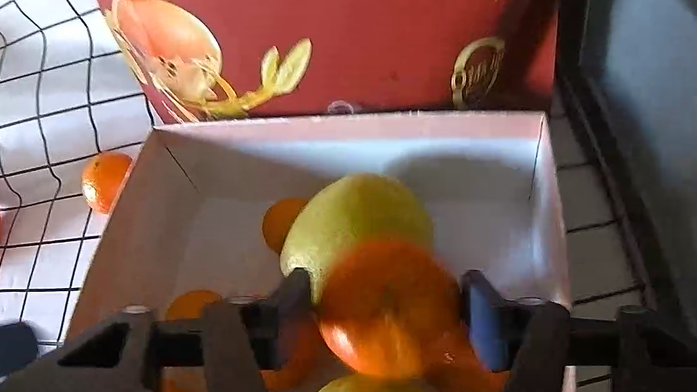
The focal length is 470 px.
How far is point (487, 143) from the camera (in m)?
0.197
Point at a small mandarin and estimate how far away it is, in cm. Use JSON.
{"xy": [106, 180], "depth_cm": 25.9}
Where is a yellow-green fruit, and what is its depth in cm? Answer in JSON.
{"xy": [361, 217], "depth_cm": 18.1}
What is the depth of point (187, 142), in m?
0.220
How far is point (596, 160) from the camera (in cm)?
22.7
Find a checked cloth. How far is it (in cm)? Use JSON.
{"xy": [2, 97], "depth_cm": 27.5}
